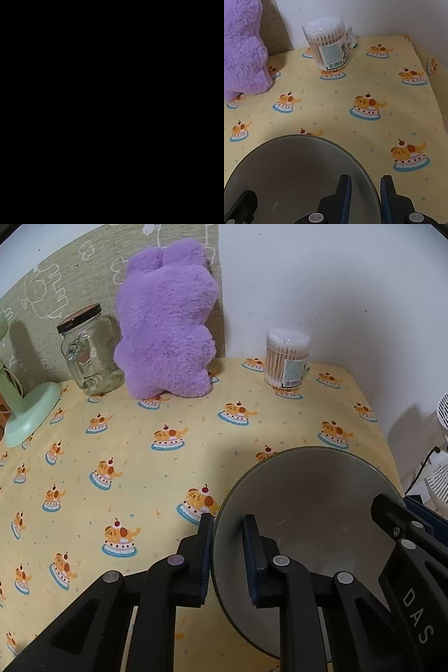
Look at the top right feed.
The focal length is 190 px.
camera-to-surface at [424, 107] distance ... 20.9cm
the surface at [245, 214] distance from lens ... 11.3cm
depth to the surface at [318, 189] ... 13.9cm
